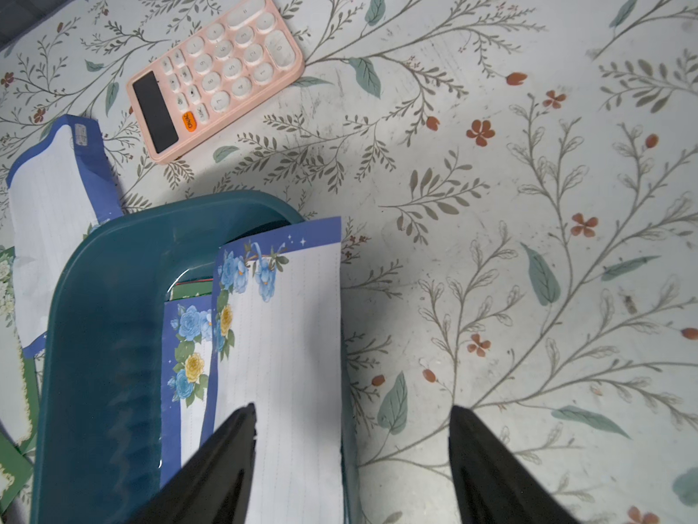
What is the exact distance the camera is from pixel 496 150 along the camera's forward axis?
0.605ft

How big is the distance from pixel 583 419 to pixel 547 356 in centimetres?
3.3

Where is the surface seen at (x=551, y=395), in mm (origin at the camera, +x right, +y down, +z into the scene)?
(111, 68, 159)

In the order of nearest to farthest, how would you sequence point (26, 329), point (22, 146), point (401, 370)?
point (401, 370)
point (26, 329)
point (22, 146)

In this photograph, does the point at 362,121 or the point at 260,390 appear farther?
the point at 362,121

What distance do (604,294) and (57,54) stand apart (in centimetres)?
51.7

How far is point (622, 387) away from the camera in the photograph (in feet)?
0.498

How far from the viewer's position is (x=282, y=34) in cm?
22.6

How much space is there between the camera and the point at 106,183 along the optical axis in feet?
0.835

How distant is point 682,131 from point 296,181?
0.235 m

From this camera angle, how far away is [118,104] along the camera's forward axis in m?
0.276

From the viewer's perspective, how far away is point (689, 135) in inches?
6.26

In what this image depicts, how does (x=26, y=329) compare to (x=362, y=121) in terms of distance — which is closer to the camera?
(x=362, y=121)

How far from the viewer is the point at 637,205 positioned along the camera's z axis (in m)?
0.161

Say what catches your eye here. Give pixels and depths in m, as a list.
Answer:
- storage box (99, 318): 0.187 m
- calculator (217, 77): 0.232 m
- stationery paper (284, 344): 0.144 m

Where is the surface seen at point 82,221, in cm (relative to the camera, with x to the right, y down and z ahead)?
(-23.1, -3.3, 25.9)

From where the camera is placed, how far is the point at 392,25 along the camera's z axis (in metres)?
0.215

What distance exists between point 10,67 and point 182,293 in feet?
1.140
